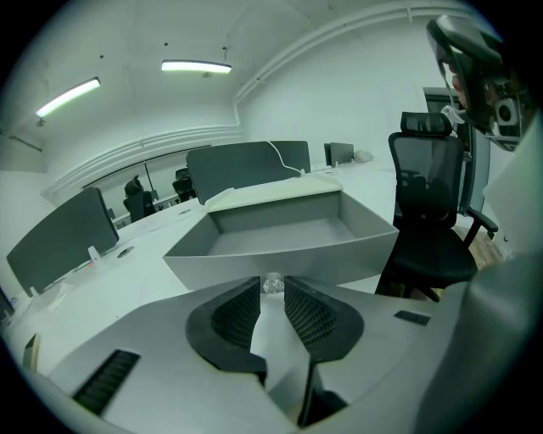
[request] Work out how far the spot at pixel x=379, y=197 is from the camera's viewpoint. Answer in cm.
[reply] Depth: 30.5 cm.
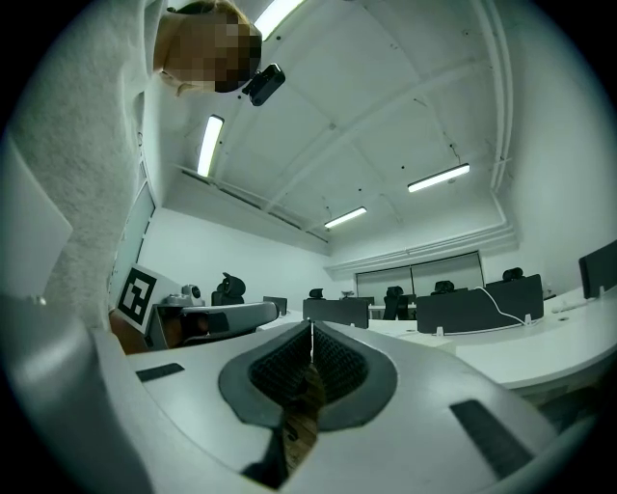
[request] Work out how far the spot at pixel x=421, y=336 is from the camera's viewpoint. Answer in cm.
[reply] Depth: 67.9 cm.
